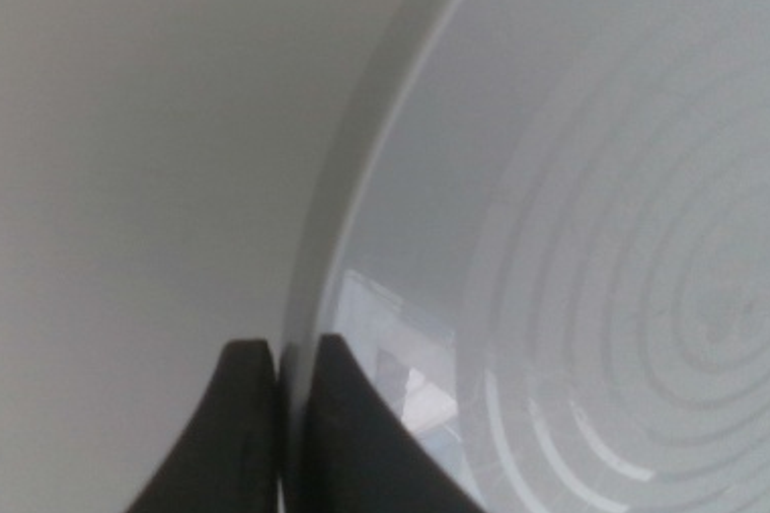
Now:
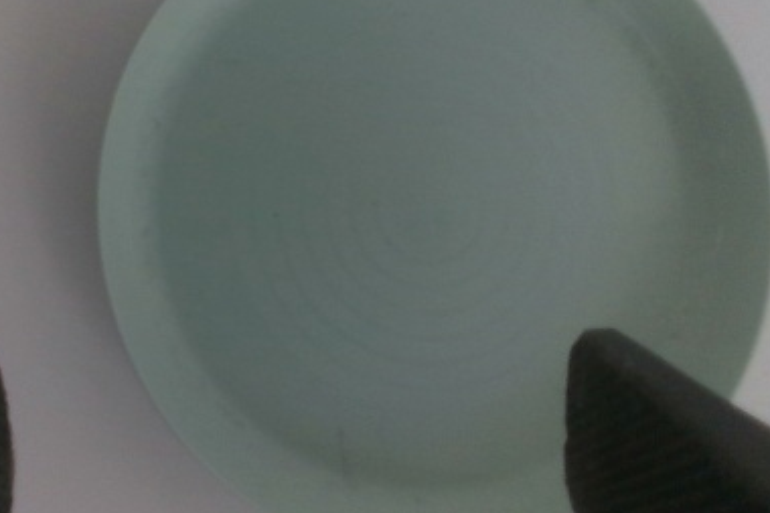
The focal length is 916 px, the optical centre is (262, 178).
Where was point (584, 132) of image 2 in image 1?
out of view
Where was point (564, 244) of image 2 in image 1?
out of view
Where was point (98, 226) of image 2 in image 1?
out of view
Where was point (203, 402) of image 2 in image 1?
out of view
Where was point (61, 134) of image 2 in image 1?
out of view
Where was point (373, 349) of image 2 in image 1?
out of view
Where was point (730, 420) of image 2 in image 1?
on the gripper
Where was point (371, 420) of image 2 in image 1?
out of view
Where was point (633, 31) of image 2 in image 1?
out of view
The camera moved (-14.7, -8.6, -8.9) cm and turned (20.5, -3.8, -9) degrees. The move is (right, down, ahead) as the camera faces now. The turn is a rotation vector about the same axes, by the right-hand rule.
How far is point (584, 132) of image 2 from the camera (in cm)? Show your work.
In image 1: out of view, so can't triangulate
Depth ≈ 27.8 cm
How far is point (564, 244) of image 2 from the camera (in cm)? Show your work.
In image 1: out of view, so can't triangulate
Depth ≈ 27.3 cm
